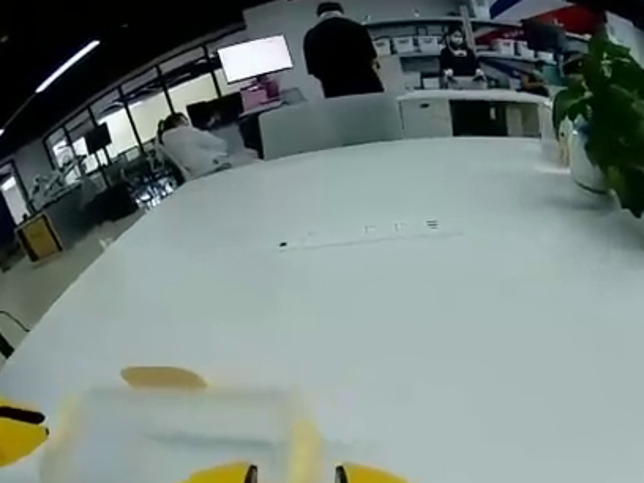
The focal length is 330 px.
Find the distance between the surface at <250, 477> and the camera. The depth of the surface at <250, 477> is 3.2 in.
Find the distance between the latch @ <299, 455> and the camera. The depth of the latch @ <299, 455> is 7.5 in.
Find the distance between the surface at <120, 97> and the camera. The depth of the surface at <120, 97> is 172.2 in.
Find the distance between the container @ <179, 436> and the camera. The depth of the container @ <179, 436> is 8.4 in.
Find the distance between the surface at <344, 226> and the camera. The depth of the surface at <344, 226> is 19.3 in.
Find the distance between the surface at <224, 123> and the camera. The depth of the surface at <224, 123> is 174.3 in.
